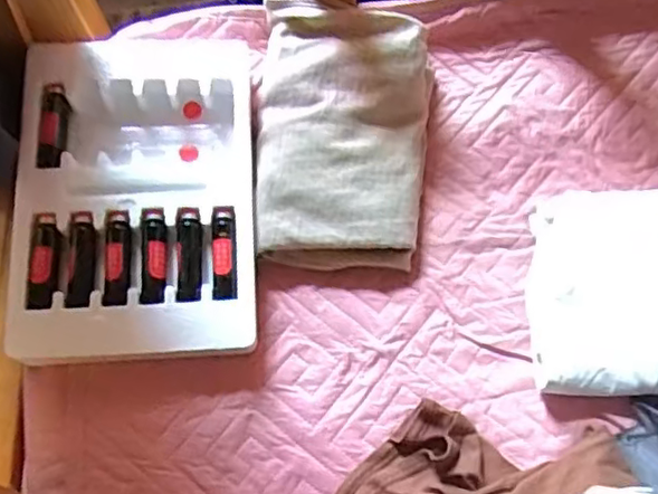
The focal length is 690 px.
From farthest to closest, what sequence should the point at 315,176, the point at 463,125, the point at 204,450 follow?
1. the point at 463,125
2. the point at 315,176
3. the point at 204,450

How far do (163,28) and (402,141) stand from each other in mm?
268

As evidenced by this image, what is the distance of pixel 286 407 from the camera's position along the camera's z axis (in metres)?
0.577

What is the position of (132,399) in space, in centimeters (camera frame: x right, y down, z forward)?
(-16.2, 12.6, 57.4)

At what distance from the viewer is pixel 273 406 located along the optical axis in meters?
0.579

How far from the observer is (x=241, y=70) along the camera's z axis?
686mm

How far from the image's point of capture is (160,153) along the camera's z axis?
635mm

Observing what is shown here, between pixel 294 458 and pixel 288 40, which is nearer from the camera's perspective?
pixel 294 458

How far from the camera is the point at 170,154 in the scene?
0.637 meters

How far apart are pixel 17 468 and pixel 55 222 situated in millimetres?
203

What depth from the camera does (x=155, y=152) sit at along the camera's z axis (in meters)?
0.636

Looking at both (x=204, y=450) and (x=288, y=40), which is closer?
(x=204, y=450)

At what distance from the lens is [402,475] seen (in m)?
0.541

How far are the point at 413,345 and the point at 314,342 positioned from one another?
0.286 feet

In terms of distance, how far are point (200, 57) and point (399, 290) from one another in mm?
297

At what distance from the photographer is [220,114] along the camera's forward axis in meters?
0.663

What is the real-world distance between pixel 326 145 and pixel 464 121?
155mm

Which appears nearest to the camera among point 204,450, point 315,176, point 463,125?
point 204,450

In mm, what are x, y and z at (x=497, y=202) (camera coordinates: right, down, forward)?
(160, -42, 653)

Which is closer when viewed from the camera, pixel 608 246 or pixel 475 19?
pixel 608 246

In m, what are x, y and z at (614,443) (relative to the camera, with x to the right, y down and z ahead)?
(0.225, 0.154, 0.527)

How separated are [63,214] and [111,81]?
0.134m

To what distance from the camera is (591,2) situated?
704mm
